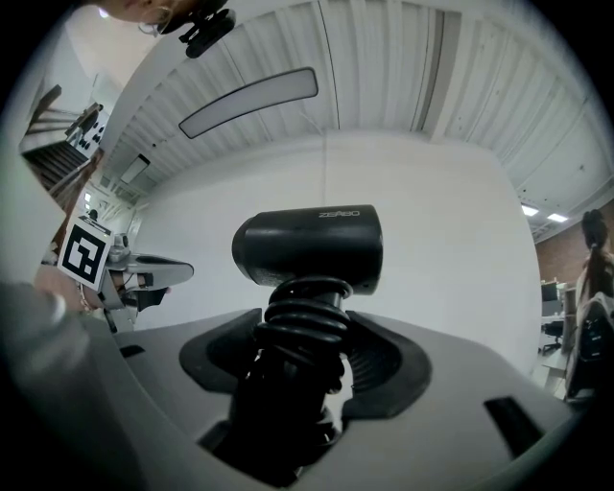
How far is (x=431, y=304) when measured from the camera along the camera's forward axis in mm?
613

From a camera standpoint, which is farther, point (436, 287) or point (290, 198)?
point (290, 198)

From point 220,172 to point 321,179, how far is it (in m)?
1.299

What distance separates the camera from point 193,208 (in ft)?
4.584

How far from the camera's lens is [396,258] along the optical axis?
74.7 cm

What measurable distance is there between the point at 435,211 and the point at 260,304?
4.239ft

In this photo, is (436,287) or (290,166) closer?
(436,287)

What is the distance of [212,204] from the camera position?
1309mm

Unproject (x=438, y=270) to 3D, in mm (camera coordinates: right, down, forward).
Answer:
(763, 161, 658)

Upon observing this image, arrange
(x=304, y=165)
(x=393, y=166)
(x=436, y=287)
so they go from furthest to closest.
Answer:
(x=304, y=165) > (x=393, y=166) > (x=436, y=287)

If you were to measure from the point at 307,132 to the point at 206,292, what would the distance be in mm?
1805

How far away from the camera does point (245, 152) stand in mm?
1510

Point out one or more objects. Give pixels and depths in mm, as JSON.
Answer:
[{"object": "hair dryer", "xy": [310, 248], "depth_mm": 104}]

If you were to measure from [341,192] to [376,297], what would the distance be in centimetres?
72.2

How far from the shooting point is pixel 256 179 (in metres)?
1.253

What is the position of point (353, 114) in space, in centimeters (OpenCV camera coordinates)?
(44.9, -123.3, 108.5)

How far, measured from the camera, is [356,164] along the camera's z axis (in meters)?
1.044

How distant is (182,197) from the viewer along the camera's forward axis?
1589mm
